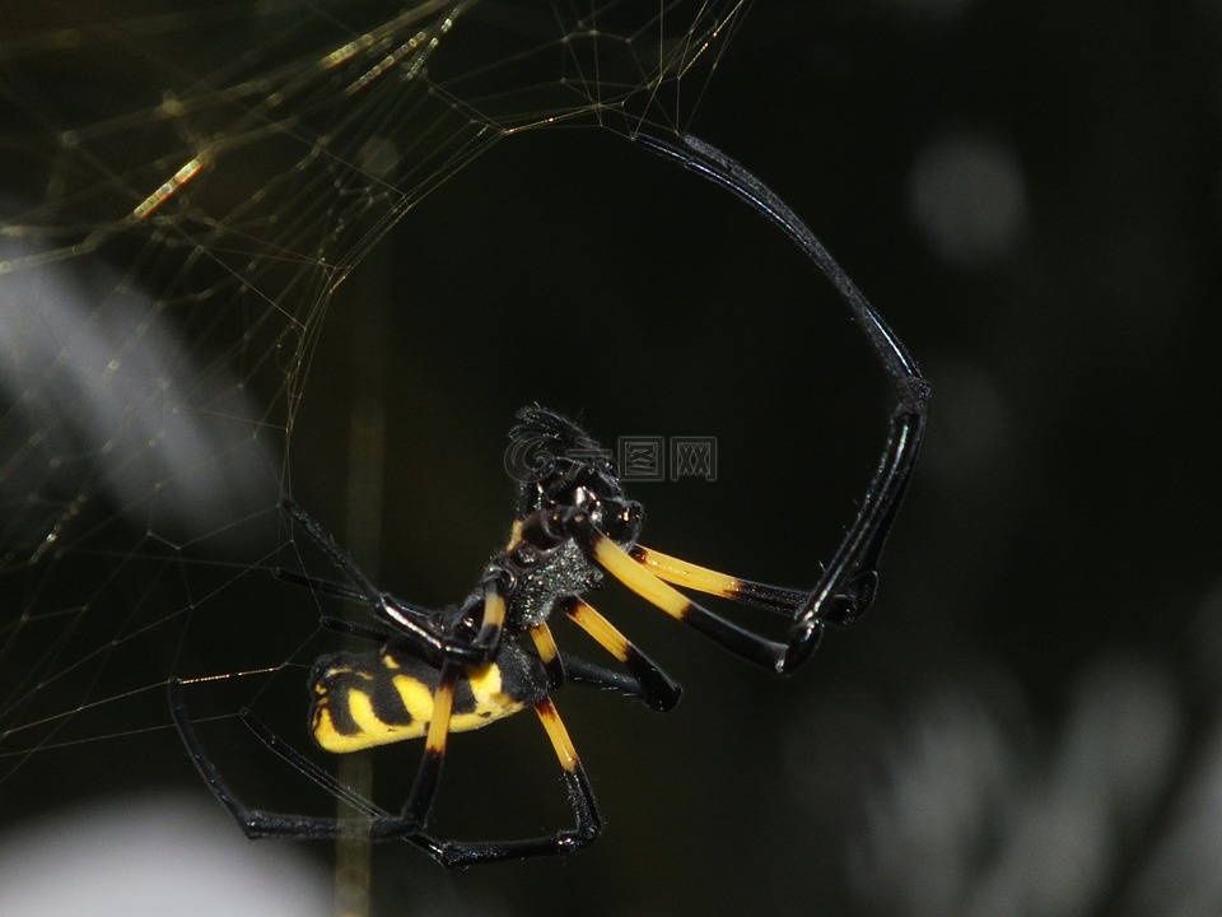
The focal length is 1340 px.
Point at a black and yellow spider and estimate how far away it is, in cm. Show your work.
Pixel: (546, 583)
Endpoints: (246, 833), (903, 349)
Apparent size = sqrt((903 - 246)^2 + (833 - 349)^2) = 816 px
Physical size: about 6.3 cm
Distance from the camera = focal length * physical size / apparent size = 1340 * 6.3 / 816 = 10.3 cm
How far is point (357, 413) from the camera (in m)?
0.128
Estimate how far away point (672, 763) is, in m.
0.156
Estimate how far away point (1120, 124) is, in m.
0.141
